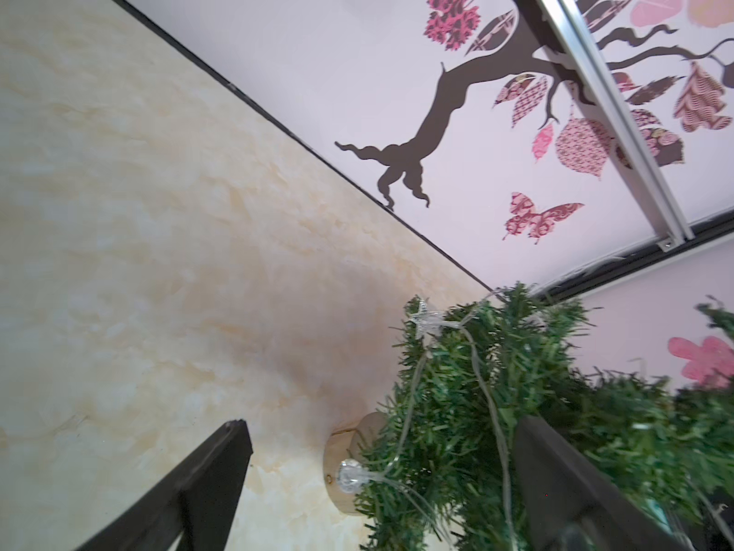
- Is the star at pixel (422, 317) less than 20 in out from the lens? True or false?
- True
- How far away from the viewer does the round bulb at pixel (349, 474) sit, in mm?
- Looks like 196 mm.
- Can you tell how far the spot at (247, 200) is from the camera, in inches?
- 17.4 in.
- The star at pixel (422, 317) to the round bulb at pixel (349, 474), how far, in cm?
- roughly 11.9 cm
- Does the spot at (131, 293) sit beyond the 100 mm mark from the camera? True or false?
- True
